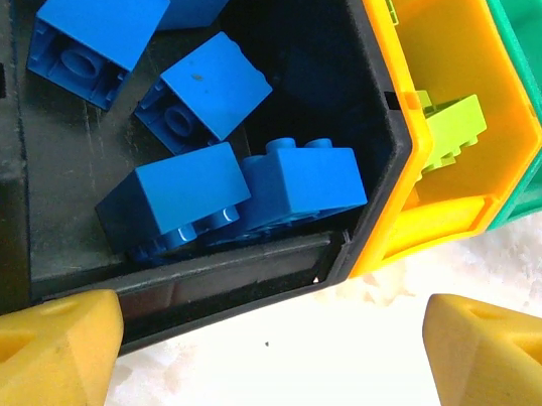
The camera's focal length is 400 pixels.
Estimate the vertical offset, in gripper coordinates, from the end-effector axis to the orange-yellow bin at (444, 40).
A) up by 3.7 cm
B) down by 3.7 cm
A
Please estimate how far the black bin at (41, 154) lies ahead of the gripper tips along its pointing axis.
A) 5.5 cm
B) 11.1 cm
A
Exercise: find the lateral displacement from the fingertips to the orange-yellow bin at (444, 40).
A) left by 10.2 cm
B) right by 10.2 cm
B
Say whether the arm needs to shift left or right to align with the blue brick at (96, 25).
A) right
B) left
B
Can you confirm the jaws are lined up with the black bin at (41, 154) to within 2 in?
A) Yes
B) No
B
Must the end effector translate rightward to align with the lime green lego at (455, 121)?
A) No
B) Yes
B
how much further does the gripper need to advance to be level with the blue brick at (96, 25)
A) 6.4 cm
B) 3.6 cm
A
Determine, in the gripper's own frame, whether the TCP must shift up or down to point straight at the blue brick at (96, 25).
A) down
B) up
B
